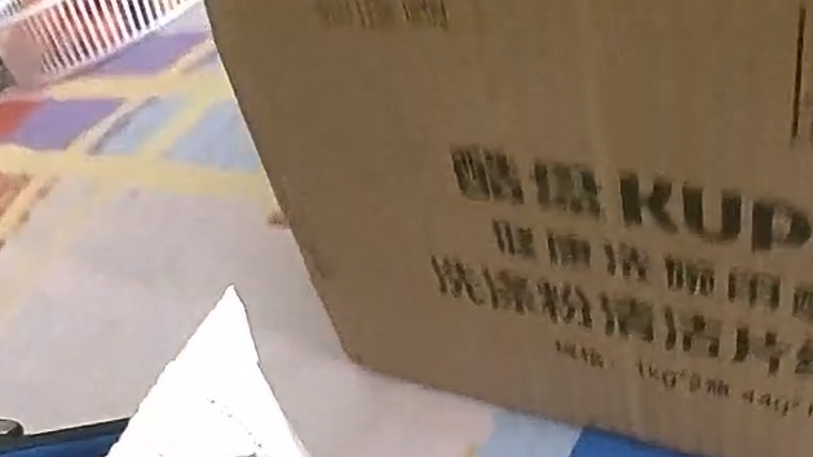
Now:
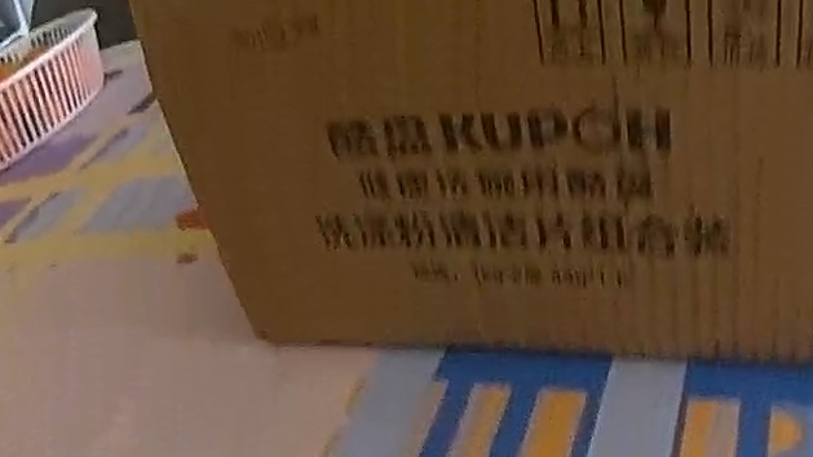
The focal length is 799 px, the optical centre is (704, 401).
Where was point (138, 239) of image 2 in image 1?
[228, 180]
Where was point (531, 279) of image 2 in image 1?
[714, 391]
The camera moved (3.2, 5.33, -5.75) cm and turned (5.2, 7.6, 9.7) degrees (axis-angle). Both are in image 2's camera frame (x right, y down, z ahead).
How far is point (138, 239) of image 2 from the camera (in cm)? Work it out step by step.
In image 1: (228, 180)
Lens distortion: too large to triangulate
Estimated depth ~ 34.5 cm
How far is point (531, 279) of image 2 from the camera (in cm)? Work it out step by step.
In image 1: (714, 391)
Lens distortion: small
Corrected for the turn = (714, 391) rotated by (-5.2, -7.6, -9.7) degrees = (612, 471)
Shift in y = 471 - 279 = 192 px
Pixels from centre = 471 - 401 = 70 px
Depth = (focal length * move down - pixels from centre * move ahead) / shift = (799 * 5.33 - 70 * (-5.75)) / 192 = (4258.67 - (-402.5)) / 192 = 4661.17 / 192 = 24.3 cm
